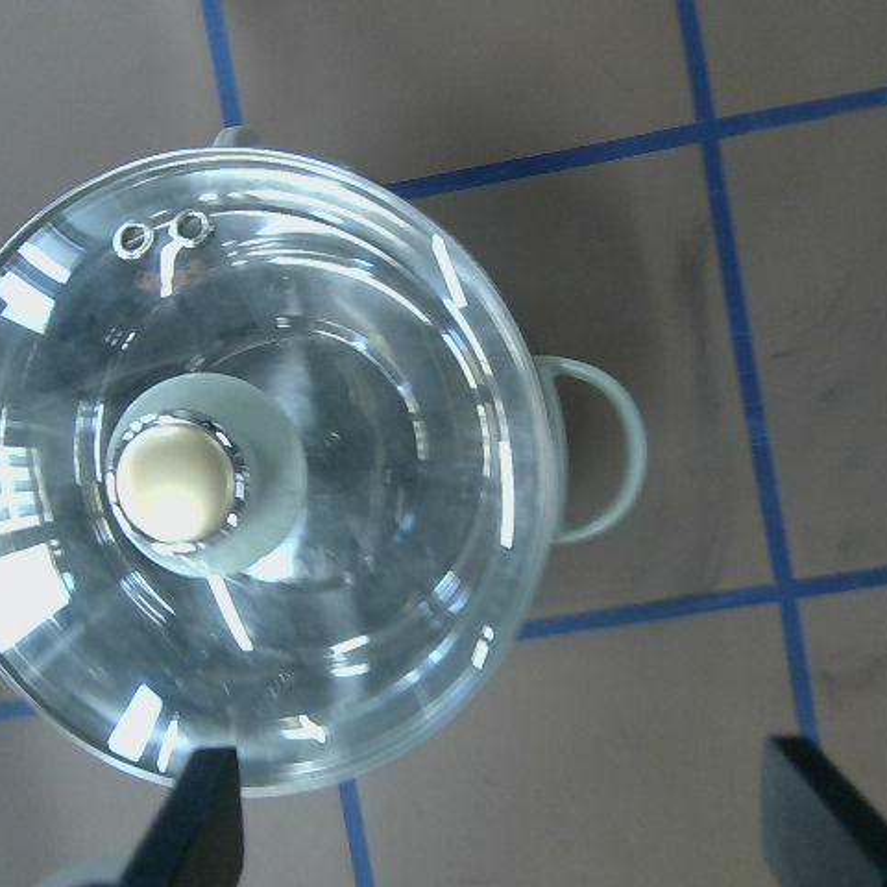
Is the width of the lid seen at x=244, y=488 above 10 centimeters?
Yes
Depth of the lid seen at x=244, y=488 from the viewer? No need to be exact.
27 centimeters
